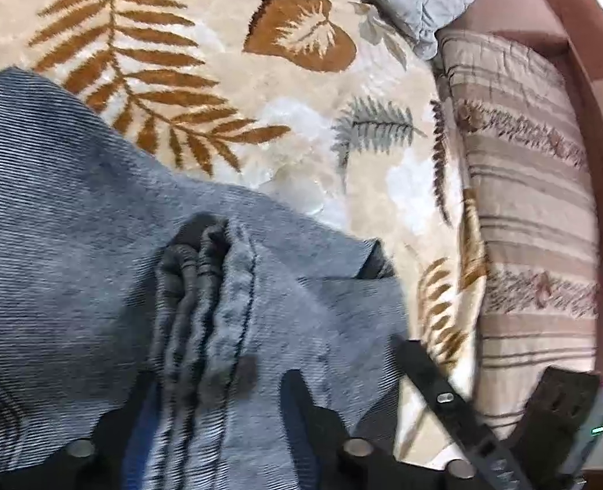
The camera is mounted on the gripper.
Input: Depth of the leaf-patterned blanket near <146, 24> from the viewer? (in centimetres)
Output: 17.2 cm
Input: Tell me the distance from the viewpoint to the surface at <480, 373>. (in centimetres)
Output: 43.9 cm
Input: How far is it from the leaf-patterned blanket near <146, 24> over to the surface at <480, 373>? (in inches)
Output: 20.9 in
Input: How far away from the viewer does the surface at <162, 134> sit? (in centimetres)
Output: 16.6 cm
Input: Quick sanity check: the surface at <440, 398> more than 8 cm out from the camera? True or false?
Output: true
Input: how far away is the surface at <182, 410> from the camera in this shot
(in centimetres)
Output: 10.5 cm
